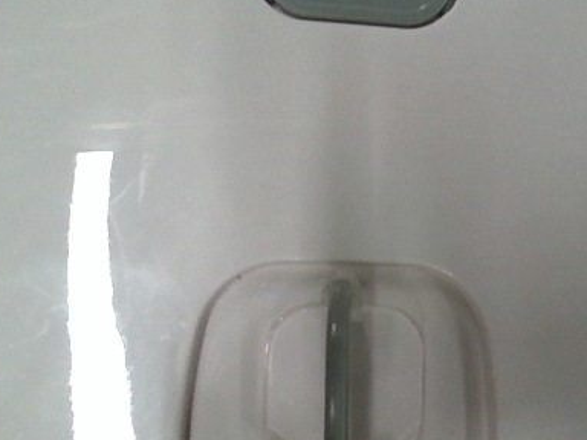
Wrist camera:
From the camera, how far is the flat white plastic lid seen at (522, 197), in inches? around 7.1 in
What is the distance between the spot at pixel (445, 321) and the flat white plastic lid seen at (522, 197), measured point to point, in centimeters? around 4.6 cm
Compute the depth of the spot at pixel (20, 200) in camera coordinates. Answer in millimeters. around 180 mm
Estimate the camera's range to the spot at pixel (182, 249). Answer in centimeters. around 18.0 cm
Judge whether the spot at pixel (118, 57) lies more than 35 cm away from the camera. no
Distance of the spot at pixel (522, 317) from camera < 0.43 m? yes
